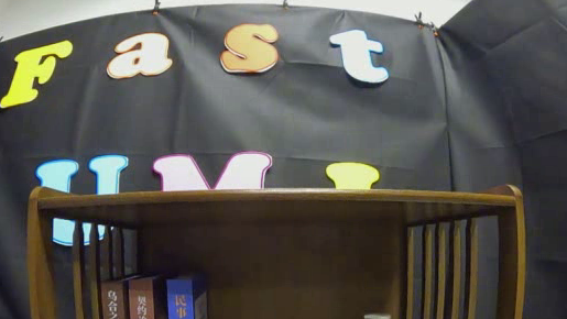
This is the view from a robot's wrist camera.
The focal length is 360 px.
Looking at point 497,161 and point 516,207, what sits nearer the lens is point 516,207.
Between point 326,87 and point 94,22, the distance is 0.982 metres.
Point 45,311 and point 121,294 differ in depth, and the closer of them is point 45,311.
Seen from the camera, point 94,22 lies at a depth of 1.250 metres.
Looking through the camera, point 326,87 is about 1.170 metres away.
